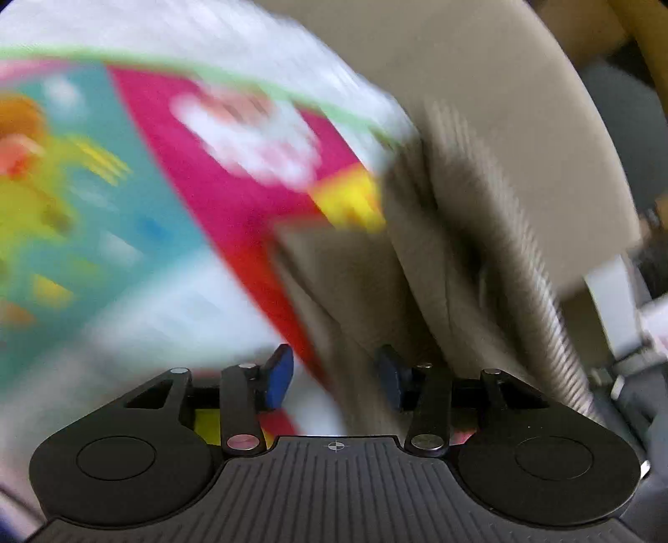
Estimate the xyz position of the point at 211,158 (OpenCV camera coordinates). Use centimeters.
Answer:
(-8.3, -7.7, 18.4)

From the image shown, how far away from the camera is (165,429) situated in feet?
0.192

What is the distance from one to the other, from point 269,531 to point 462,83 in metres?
0.562

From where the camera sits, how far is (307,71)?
1.107ft

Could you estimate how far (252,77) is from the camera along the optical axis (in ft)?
0.849

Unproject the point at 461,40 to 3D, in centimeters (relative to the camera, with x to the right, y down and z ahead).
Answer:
(19.7, -37.0, 36.1)

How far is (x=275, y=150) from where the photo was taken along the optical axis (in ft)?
0.737

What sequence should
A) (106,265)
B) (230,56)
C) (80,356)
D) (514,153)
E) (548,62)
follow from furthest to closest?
(514,153) > (548,62) > (230,56) > (106,265) > (80,356)

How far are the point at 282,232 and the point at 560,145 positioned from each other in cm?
55.7

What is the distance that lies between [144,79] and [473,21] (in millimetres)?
466

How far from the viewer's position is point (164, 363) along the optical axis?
120 mm

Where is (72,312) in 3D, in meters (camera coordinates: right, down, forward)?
(-0.116, 0.016, 0.099)

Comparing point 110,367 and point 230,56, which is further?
point 230,56

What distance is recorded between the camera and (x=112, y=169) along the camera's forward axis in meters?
0.135

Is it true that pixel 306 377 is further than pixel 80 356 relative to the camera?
Yes

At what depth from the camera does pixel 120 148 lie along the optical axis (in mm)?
142

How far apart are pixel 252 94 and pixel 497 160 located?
45.3 centimetres

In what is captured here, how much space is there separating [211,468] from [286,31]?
1.649 feet

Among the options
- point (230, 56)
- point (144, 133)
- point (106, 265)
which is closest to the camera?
point (106, 265)

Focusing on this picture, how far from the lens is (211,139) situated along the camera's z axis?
189 millimetres

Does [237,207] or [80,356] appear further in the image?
[237,207]

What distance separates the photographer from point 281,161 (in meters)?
0.224

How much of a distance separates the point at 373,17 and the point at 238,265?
45.6cm
